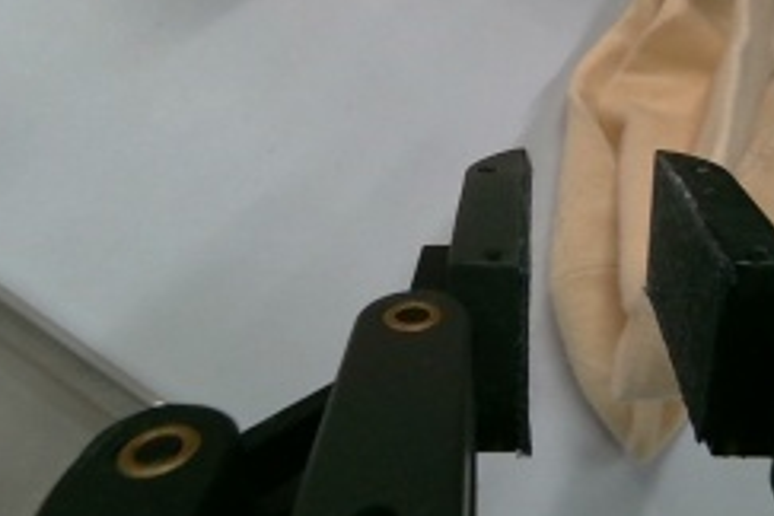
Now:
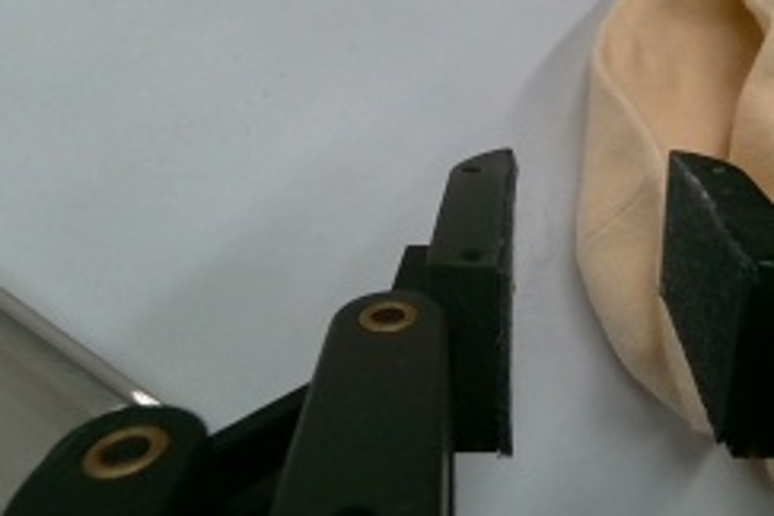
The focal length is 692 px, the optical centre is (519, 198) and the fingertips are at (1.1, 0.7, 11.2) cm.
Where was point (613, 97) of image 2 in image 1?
[589, 125]
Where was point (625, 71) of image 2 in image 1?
[601, 100]
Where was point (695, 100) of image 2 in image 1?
[661, 125]
